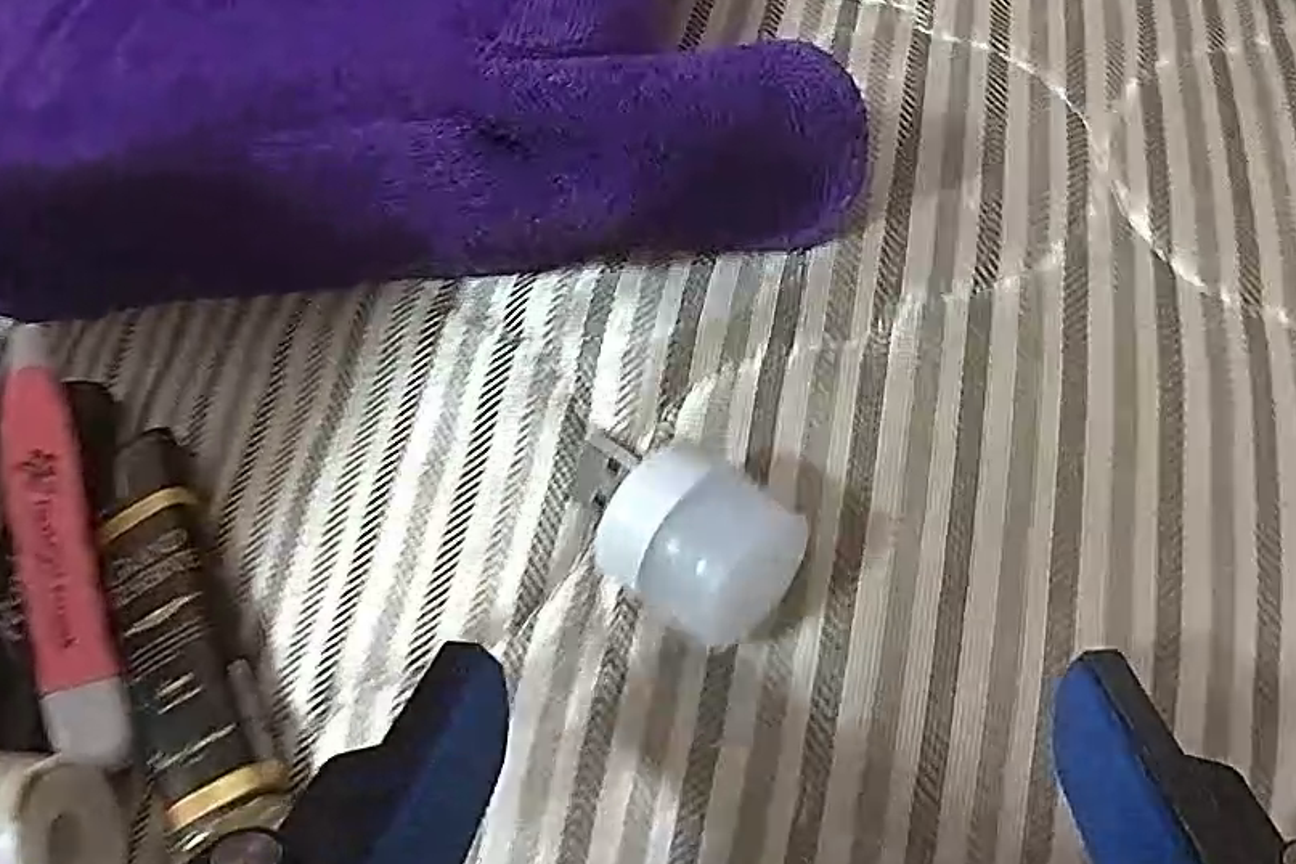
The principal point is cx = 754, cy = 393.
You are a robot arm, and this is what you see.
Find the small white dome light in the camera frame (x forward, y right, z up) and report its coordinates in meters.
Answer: (0.127, -0.010, -0.018)
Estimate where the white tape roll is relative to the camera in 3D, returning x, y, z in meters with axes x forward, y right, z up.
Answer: (0.105, -0.114, -0.062)
